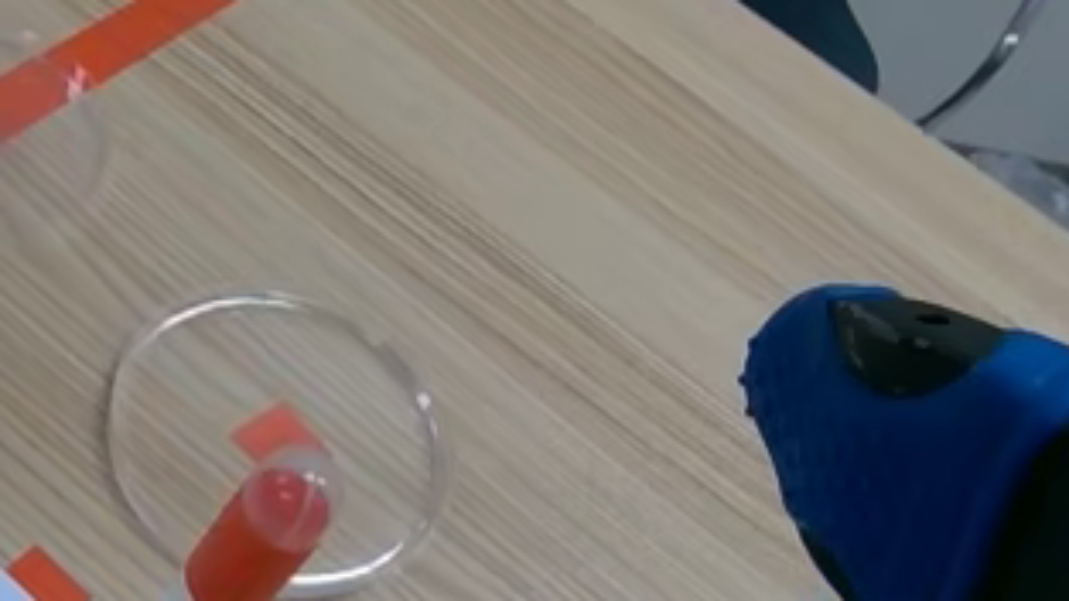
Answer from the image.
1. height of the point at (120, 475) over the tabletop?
About 0.0 cm.
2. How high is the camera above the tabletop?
About 29.5 cm.
